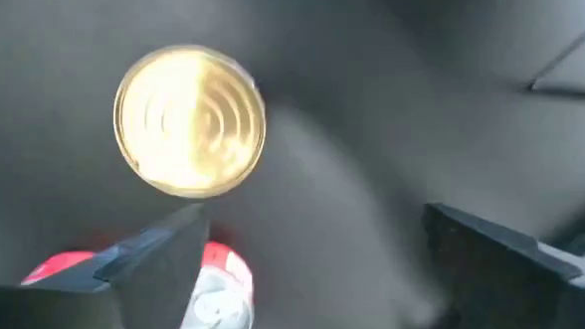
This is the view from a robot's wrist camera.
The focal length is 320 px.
Q1. the depth at the red-sided tin at <219, 294>? Roughly is fine.
A1. 23 centimetres.

Q2. What distance separates pixel <143, 277> from the camera? Roughly is fine.
A2. 7 centimetres.

Q3. Estimate how far from the lens pixel <271, 254> is. Roughly is fine.
A3. 26 centimetres.

Q4. Work out how much farther pixel <528, 83> lies from the camera than pixel <111, 249> does. Roughly is fine.
A4. 16 centimetres.

Q5. how far is it pixel <143, 277> to pixel <528, 83>
Roughly is fine.
A5. 27 centimetres.

